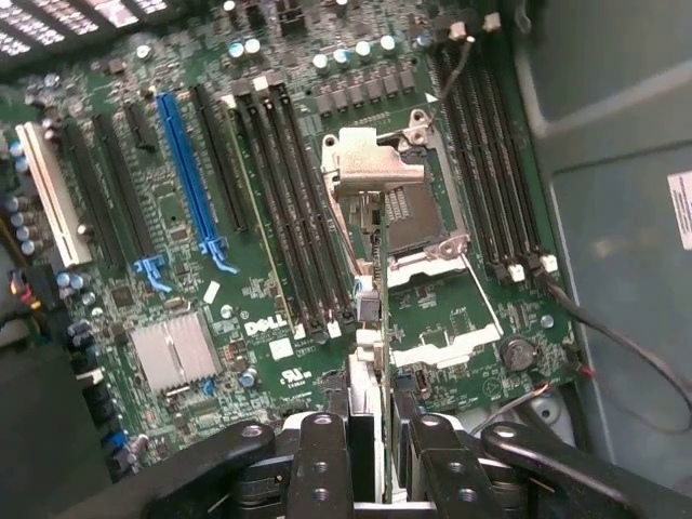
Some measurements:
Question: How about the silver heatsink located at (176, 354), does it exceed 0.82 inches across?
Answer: Yes

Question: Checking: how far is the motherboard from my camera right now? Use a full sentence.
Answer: The motherboard lies at roughly 10.2 inches from the camera.

